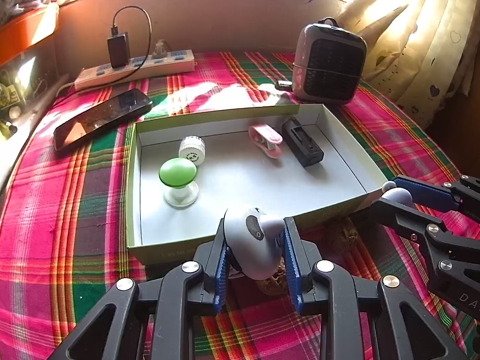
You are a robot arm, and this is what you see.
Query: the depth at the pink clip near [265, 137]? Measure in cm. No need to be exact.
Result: Somewhere near 24 centimetres.
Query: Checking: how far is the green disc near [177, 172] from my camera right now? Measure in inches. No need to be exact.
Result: Estimated at 7 inches.
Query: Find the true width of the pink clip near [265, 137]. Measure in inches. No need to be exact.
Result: My estimate is 1 inch.
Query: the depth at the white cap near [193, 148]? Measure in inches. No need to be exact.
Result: Roughly 8 inches from the viewpoint.
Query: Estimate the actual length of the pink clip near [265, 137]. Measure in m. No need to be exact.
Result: About 0.05 metres.
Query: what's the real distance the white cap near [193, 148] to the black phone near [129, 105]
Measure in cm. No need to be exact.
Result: Estimated: 16 centimetres.
